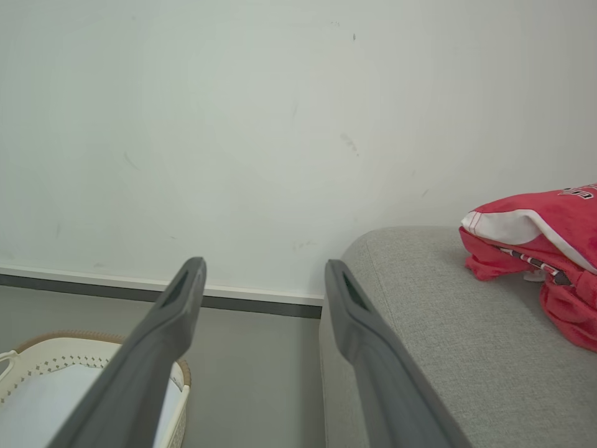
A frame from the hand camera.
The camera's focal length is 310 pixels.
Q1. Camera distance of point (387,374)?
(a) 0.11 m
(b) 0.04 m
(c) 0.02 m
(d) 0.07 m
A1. d

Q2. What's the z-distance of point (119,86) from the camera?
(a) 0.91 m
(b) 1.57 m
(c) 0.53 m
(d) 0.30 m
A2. c

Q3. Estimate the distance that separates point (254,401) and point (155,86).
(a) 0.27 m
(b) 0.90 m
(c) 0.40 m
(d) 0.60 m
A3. d

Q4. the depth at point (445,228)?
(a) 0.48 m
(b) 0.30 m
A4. a

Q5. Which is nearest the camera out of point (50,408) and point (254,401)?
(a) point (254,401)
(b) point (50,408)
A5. b

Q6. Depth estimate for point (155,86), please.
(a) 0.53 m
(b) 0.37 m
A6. a

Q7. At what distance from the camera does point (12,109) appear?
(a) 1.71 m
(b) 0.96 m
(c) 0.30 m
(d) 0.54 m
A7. d

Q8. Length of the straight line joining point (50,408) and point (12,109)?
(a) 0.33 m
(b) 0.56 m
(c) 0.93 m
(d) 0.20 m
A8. b

